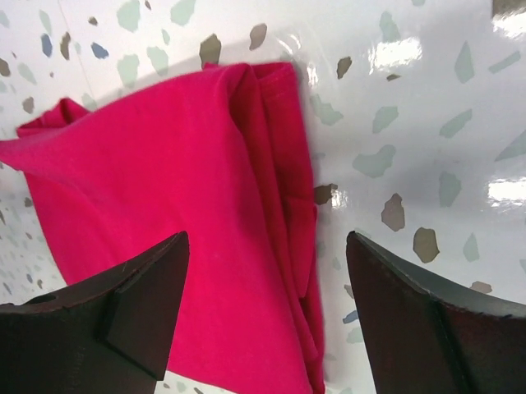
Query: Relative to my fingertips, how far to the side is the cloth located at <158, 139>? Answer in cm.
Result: 6.4 cm to the left
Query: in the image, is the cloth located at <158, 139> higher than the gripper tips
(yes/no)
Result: yes
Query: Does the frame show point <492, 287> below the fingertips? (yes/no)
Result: yes
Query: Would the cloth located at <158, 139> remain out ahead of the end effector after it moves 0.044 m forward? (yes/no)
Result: yes
